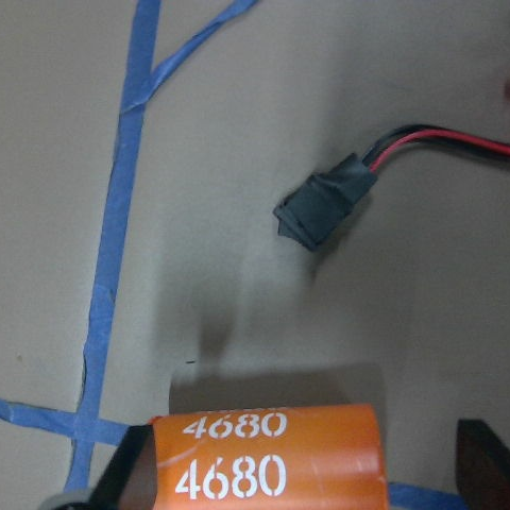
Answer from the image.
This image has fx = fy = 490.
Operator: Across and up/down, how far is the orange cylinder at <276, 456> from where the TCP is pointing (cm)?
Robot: left: 0.8 cm; down: 0.5 cm
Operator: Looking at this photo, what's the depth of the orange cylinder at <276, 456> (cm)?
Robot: approximately 15.6 cm
